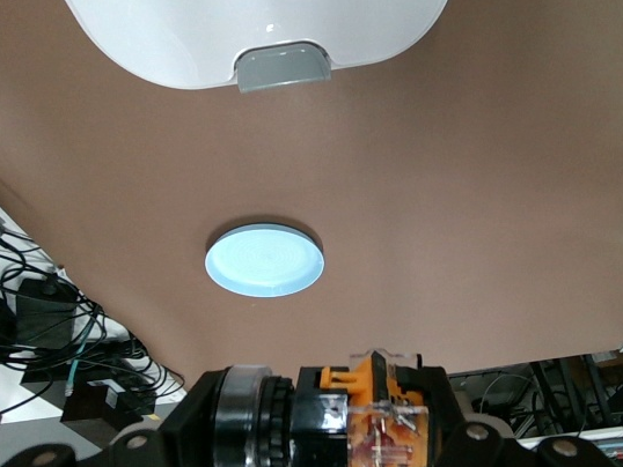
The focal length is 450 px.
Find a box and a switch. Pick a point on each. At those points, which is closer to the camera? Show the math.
Box: at (247, 1), depth ~ 27.5 cm
Switch: at (379, 434), depth ~ 13.0 cm
Comparison: 13.0 < 27.5
Closer: switch
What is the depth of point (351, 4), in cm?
28.3
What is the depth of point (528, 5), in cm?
45.3
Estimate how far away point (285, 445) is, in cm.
13.4
